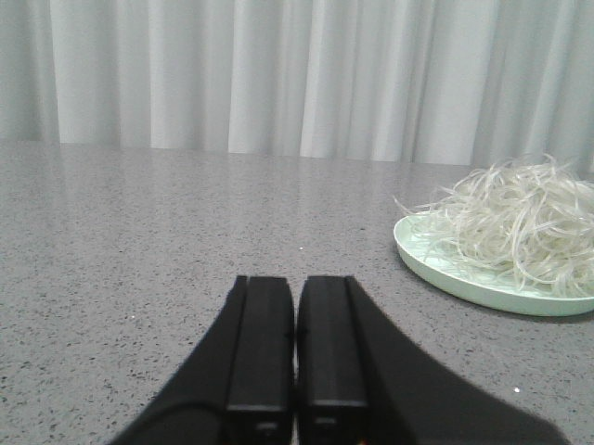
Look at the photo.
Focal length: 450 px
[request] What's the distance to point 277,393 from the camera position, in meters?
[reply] Approx. 0.075 meters.
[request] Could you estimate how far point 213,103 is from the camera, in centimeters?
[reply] Approx. 79.4 centimeters.
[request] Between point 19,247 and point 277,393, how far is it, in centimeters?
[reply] Approx. 39.4 centimeters.
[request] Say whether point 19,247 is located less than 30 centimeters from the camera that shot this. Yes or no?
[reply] No.
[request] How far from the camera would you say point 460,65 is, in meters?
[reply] Approx. 0.771 meters.
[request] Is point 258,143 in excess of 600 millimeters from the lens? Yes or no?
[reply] Yes.
